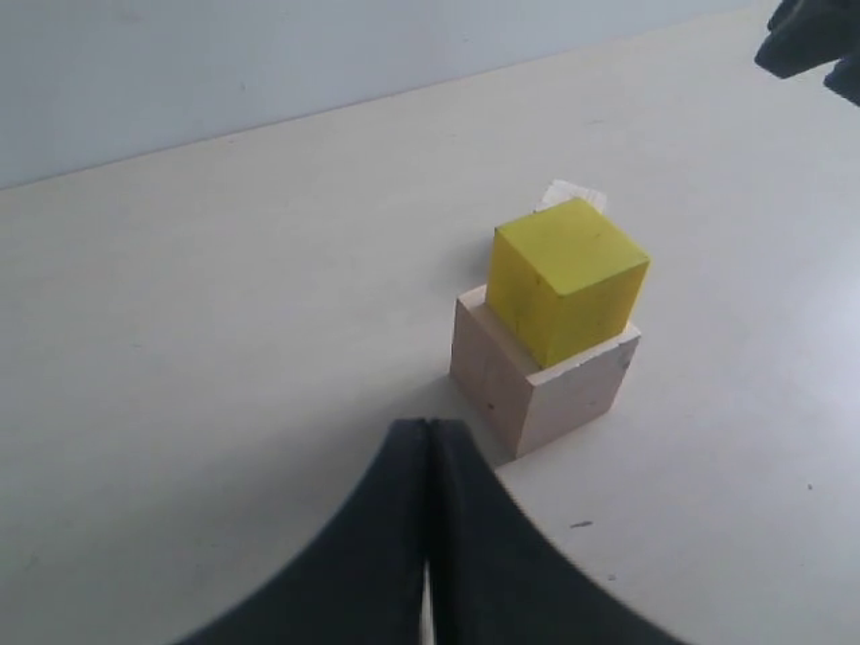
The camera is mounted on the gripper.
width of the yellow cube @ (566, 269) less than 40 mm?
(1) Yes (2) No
2
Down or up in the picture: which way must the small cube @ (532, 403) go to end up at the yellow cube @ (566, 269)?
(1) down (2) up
2
